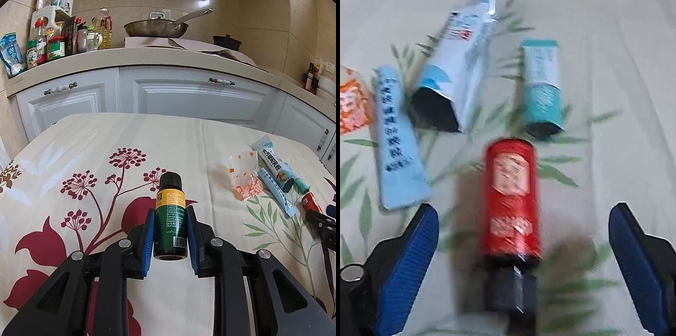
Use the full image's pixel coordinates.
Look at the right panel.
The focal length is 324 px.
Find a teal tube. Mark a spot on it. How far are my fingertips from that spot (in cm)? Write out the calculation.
Where the fingertips would meet: at (527, 217), depth ≈ 12.9 cm
Teal tube: at (543, 85), depth ≈ 17.5 cm
Forward = object depth - fingertip depth = 17.5 - 12.9 = 4.6 cm
Right of the fingertips ≈ 0.9 cm
Down from the fingertips ≈ -6.0 cm
Total distance = sqrt(forward^2 + right^2 + down^2) = sqrt(4.6^2 + 0.9^2 + (-6.0)^2) = 7.6 cm
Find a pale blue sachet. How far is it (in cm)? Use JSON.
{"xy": [398, 147], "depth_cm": 14.7}
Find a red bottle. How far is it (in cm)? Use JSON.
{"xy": [511, 194], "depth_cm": 12.0}
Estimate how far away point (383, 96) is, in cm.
16.4
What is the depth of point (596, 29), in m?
0.230
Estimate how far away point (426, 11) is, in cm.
25.3
